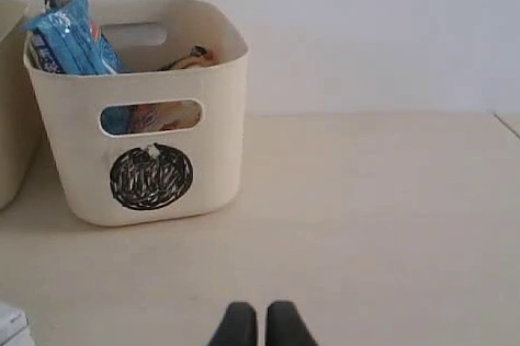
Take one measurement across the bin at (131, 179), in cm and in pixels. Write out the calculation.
Physical span: about 15.9 cm
Opposite edges: (44, 124), (245, 95)
Apparent span = sqrt((245 - 44)^2 + (124 - 95)^2) = 203 px
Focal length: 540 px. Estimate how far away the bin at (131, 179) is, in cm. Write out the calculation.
Depth = focal length * physical span / apparent span = 540 * 15.9 / 203 = 42.3 cm
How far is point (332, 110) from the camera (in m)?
0.686
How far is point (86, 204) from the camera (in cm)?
45.5
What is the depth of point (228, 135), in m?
0.456
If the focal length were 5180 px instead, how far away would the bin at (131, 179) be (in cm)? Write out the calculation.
Depth = focal length * physical span / apparent span = 5180 * 15.9 / 203 = 405.7 cm
